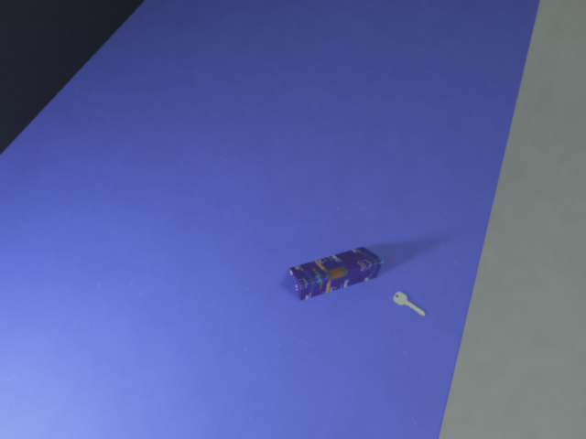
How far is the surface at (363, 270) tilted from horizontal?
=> 89°
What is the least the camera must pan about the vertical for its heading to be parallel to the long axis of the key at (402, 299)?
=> 51°
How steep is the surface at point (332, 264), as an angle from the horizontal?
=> 50°
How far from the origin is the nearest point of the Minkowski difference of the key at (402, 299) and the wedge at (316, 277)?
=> 3.7 centimetres
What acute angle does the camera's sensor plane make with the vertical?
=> 60°
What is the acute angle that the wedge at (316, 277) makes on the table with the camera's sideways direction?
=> 17°
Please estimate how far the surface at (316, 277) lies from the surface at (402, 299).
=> 13.9 centimetres
